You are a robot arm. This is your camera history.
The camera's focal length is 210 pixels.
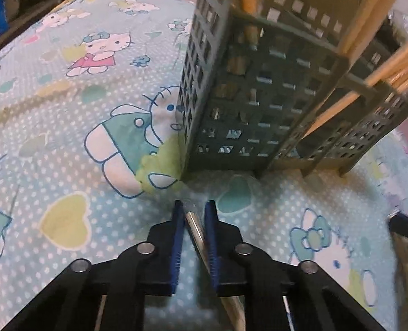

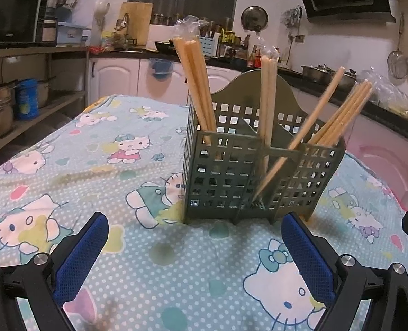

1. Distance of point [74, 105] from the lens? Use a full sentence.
Seen from the camera, point [74, 105] lies at a depth of 1409 millimeters.
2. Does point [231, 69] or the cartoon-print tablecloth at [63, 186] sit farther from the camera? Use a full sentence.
Comparing point [231, 69] with the cartoon-print tablecloth at [63, 186], the object at greater depth is point [231, 69].
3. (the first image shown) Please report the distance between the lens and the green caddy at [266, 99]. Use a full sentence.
The camera is separated from the green caddy at [266, 99] by 96 millimeters.
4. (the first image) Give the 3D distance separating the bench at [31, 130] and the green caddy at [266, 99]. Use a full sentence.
A straight line from the bench at [31, 130] to the green caddy at [266, 99] would be 161 millimeters long.
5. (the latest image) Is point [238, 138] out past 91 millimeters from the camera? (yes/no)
yes
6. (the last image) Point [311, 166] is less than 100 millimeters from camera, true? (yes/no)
no
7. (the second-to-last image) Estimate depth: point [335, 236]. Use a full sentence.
Judging by eye, point [335, 236] is 141 millimeters from the camera.
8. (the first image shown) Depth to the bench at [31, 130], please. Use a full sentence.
The bench at [31, 130] sits 120 millimeters from the camera.
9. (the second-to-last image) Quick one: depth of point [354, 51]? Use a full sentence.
The camera is separated from point [354, 51] by 70 millimeters.
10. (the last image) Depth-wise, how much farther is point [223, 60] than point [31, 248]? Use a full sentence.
Behind point [31, 248], at a greater camera distance, sits point [223, 60], by 1732 millimeters.
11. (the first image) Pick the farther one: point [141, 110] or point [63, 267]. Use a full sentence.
In terms of distance to the camera, between point [141, 110] and point [63, 267] the larger belongs to point [141, 110].
